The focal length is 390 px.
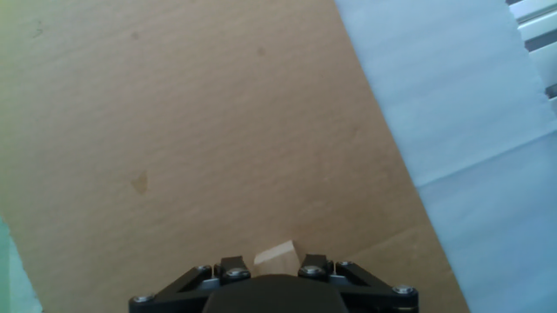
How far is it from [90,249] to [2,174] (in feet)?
0.280

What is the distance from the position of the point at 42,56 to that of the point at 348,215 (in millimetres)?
256

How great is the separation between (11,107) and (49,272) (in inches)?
4.90

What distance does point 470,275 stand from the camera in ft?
0.976

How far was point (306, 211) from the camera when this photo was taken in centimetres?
29.1

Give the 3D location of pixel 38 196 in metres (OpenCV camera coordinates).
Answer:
(-0.177, 0.032, 0.289)

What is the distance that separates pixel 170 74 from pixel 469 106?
0.750ft

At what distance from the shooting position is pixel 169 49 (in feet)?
0.965

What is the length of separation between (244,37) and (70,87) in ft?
0.439

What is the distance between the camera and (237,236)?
0.950ft

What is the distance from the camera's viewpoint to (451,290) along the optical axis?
0.293 metres

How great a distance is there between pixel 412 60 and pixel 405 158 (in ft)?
0.249

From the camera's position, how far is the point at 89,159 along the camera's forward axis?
29.0cm

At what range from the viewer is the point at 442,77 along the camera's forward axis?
0.303 meters

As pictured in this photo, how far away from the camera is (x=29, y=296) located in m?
0.286

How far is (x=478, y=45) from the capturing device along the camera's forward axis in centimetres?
30.5

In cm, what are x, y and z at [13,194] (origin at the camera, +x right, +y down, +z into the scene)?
(-19.6, 3.0, 28.9)

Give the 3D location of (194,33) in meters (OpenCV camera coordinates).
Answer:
(-0.065, -0.089, 0.295)
